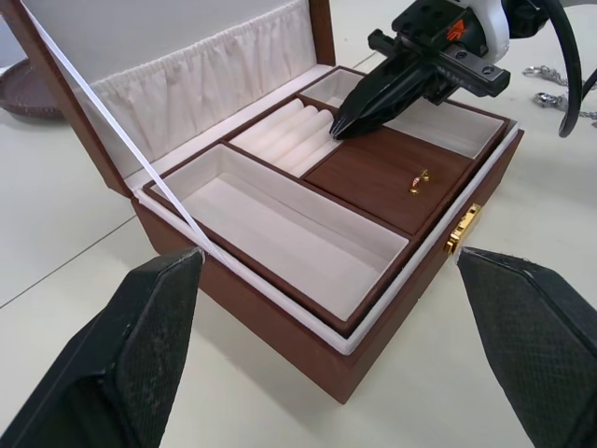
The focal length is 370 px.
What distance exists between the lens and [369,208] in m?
0.21

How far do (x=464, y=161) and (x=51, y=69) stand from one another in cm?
23.7

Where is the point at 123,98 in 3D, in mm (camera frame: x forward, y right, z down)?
(226, -109, -77)

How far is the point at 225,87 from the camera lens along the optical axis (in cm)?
28.4

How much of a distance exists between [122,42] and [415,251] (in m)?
0.21

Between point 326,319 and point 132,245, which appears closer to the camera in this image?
point 326,319

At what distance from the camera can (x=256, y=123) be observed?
27.8 centimetres

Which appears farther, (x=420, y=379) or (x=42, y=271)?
(x=42, y=271)

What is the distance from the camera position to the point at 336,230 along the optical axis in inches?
8.76

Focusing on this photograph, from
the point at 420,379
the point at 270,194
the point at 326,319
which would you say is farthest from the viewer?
the point at 270,194

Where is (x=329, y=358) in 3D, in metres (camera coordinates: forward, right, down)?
(0.166, 0.014, 0.061)

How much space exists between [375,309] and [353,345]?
0.02 m

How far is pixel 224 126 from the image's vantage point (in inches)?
11.23

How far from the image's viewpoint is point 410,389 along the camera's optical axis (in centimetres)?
19.9

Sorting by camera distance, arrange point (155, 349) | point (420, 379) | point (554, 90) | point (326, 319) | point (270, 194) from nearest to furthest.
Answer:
point (155, 349) < point (326, 319) < point (420, 379) < point (270, 194) < point (554, 90)

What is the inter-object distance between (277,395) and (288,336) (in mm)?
42

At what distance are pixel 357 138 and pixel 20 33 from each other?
0.19 meters

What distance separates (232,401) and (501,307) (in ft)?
0.55

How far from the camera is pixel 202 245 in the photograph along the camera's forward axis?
0.661 ft

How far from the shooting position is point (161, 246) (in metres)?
0.25

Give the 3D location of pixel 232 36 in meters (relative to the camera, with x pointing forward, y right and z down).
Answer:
(0.274, -0.050, -0.140)

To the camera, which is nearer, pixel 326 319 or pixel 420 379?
pixel 326 319

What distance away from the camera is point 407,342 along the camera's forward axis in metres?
0.22
